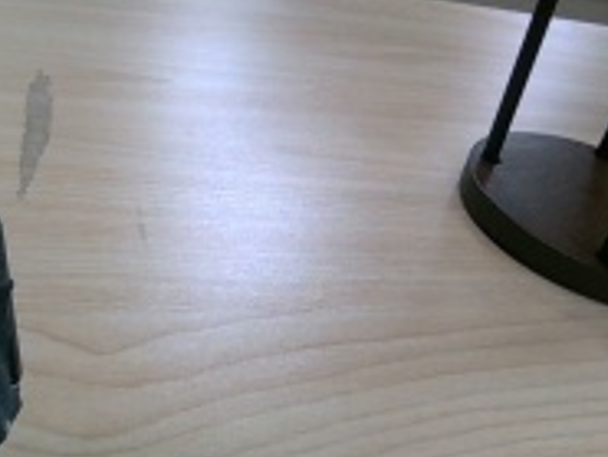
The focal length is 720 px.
The point at <244, 284> closer than the point at <241, 126>? True or false?
true
The point at <60, 455> closer than the point at <425, 4>? True or false?
true
The point at <106, 307> closer than the point at <356, 287>? True or false?
true
Now find how far the point at <241, 126> is from the point at <356, 287>. [m]
0.10
How far away does the point at <373, 412> sit from the point where this was shot? [m]
0.17
